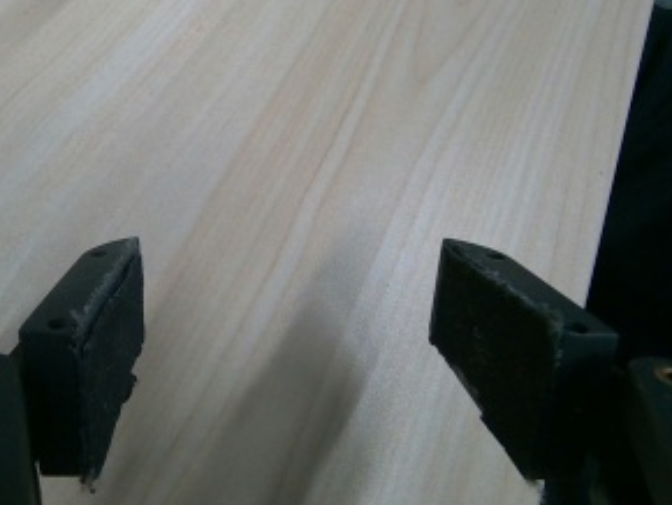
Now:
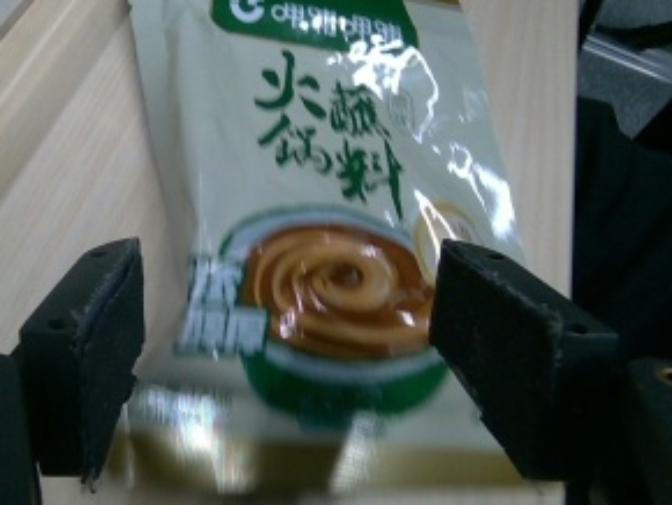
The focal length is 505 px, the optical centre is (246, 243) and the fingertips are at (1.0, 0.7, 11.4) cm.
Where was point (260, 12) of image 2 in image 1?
out of view
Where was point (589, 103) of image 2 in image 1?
[664, 12]
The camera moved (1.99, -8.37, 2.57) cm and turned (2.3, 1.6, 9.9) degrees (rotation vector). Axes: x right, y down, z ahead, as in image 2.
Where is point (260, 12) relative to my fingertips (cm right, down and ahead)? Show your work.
In image 1: out of view, so can't triangulate
Estimated depth ≈ 16.9 cm
Right of the camera = (x − centre x) × depth / focal length = (260 − 246) × 16.9 / 505 = 0.5 cm
Down from the camera = (y − centre y) × depth / focal length = (12 − 243) × 16.9 / 505 = -7.7 cm
From the fingertips = (right, down, depth) − fingertips = (0.5, -7.7, 16.9) − (1.0, 0.7, 11.4) = (-0.5, -8.4, 5.5) cm
Between the fingers? no
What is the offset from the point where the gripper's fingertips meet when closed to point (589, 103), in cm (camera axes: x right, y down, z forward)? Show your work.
In image 1: (664, 12)
Lens distortion: small
With the camera's turn undone = (664, 12) rotated by (-2.3, -1.6, -9.9) degrees = (591, -23)
Parallax in y = -23 − 103 = -126 px
Pixels from centre = -23 − 243 = -266 px
Depth = (focal length × move down − pixels from centre × move ahead) / parallax = (505 × (-8.37) − (-266) × 2.57) / (-126) = (-4226.85 − (-683.62)) / (-126) = -3543.23 / (-126) = 28.1 cm
Right of the camera ≈ 19.3 cm
Down from the camera ≈ -8.0 cm
From the fingertips = (right, down, depth) − fingertips = (19.3, -8.0, 28.1) − (1.0, 0.7, 11.4) = (18.3, -8.7, 16.7) cm
Between the fingers? no
